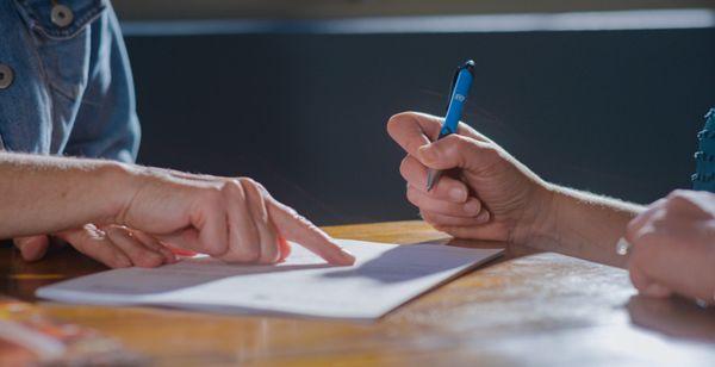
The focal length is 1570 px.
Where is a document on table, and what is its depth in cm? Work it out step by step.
Pixel: (280, 282)
Opposite edges: (37, 293), (502, 250)
Apparent size = √((502 − 37)² + (293 − 250)²) = 467 px
Real size ≈ 34.3 cm
Distance = focal length × real size ÷ apparent size = 1570 × 34.3 ÷ 467 = 115.3 cm
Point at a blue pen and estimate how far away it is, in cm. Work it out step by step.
Pixel: (454, 110)
Opposite edges: (428, 190), (470, 60)
Apparent size = √((470 − 428)² + (190 − 60)²) = 137 px
Real size ≈ 12.3 cm
Distance = focal length × real size ÷ apparent size = 1570 × 12.3 ÷ 137 = 141.0 cm
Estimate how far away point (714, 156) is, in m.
1.415
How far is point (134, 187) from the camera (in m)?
1.246
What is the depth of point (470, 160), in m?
1.418
